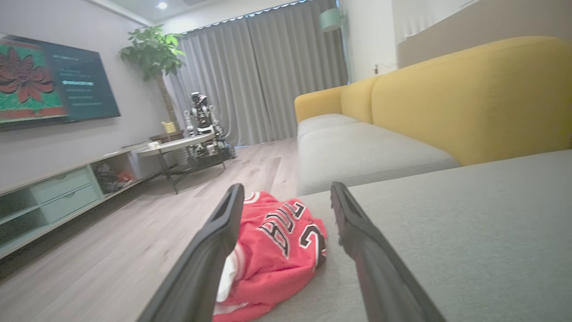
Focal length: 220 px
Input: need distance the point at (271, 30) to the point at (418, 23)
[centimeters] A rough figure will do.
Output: 224
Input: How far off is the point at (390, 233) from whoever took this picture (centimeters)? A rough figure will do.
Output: 35
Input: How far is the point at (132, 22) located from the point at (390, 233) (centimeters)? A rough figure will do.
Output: 382
